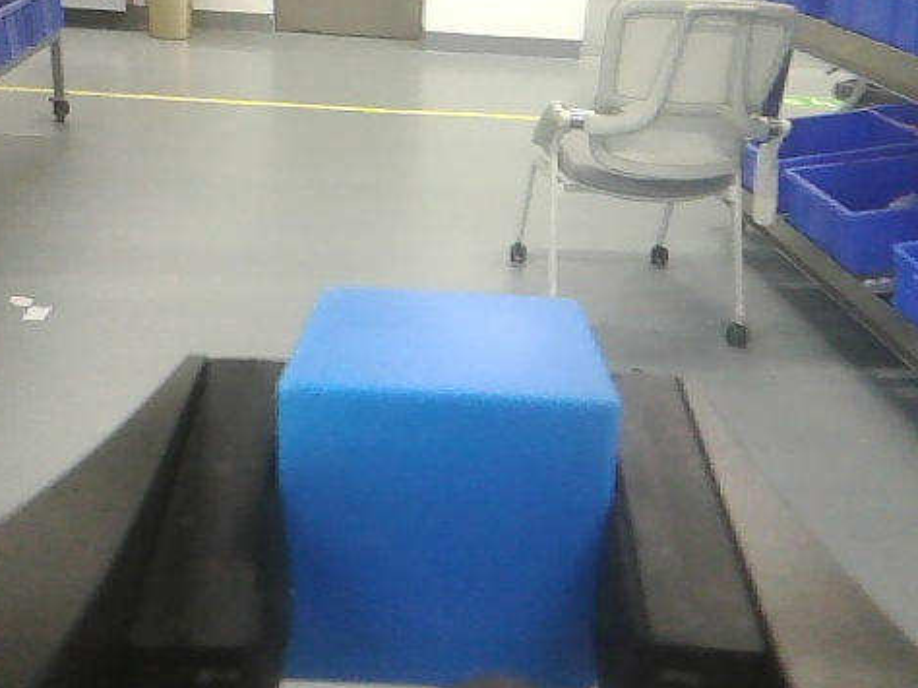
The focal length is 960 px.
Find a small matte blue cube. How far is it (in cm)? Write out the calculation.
Position in the image: (448, 421)
Opposite edges: (280, 480), (611, 498)
Apparent span = sqrt((611 - 280)**2 + (498 - 480)**2) = 331 px
Real span ~ 3.1 cm
Depth = focal length * real span / apparent span = 960 * 3.1 / 331 = 9.0 cm
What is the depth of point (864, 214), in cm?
218.3
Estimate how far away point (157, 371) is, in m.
2.076
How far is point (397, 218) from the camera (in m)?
2.961
